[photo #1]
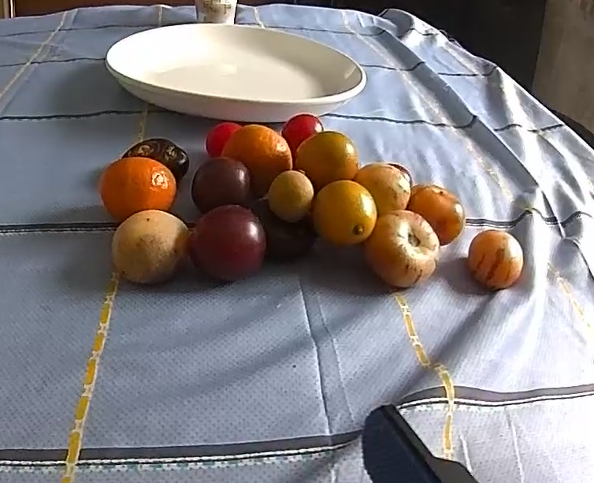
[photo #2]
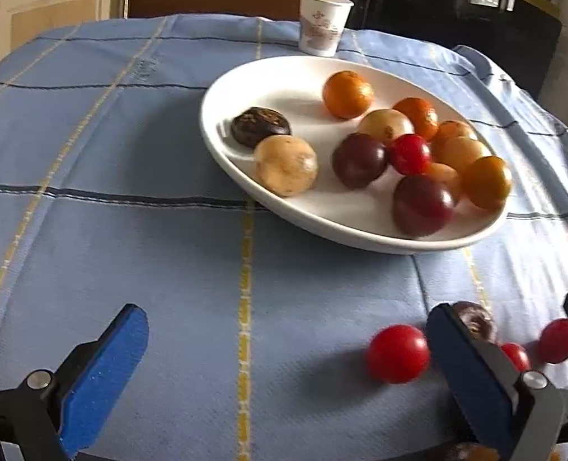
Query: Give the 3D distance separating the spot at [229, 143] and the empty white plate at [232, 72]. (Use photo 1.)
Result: 8.9 inches.
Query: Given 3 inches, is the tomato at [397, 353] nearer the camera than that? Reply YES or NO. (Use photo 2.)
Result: NO.
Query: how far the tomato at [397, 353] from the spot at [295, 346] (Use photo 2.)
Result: 2.1 inches.
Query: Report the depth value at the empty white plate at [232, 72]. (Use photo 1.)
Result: 20.0 inches.
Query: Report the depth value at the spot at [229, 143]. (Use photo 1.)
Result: 12.6 inches.
